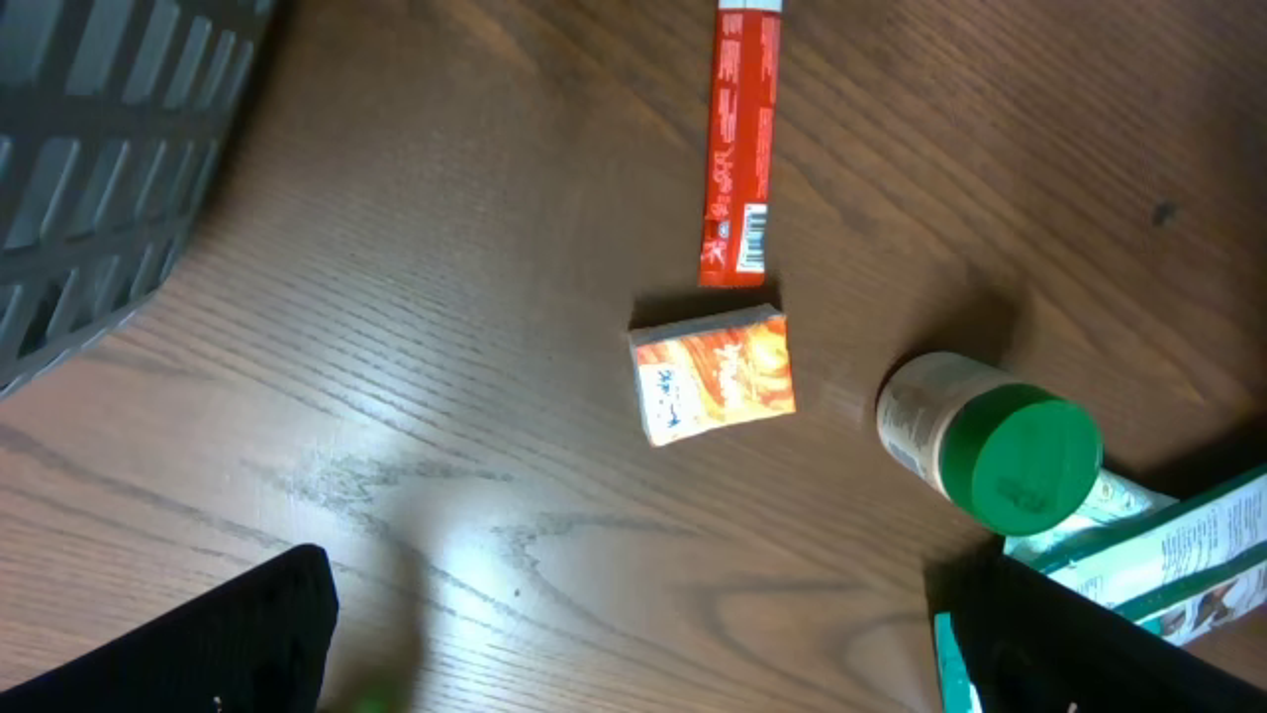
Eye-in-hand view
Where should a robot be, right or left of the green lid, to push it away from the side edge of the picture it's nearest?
Right.

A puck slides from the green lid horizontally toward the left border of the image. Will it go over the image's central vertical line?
Yes.

